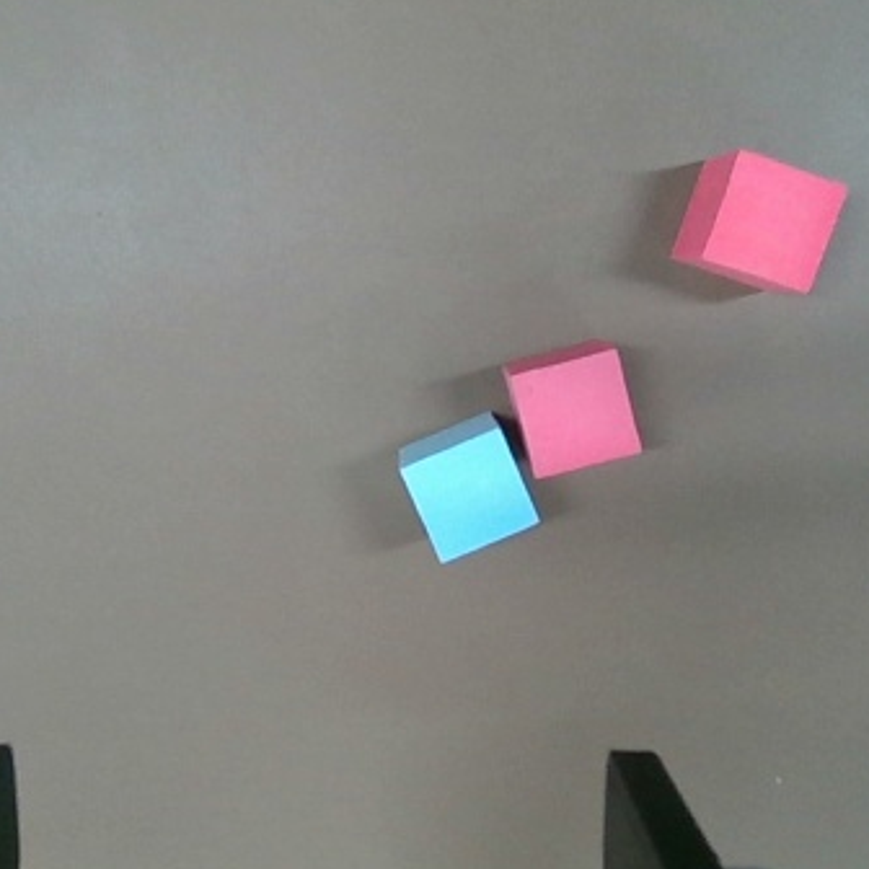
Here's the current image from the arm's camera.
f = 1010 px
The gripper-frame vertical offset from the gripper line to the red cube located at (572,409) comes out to 0.04 m up.
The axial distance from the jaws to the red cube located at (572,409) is 0.39 m.
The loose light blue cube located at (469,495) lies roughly 0.40 m from the fingertips.
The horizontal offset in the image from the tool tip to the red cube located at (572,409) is 0.12 m right.
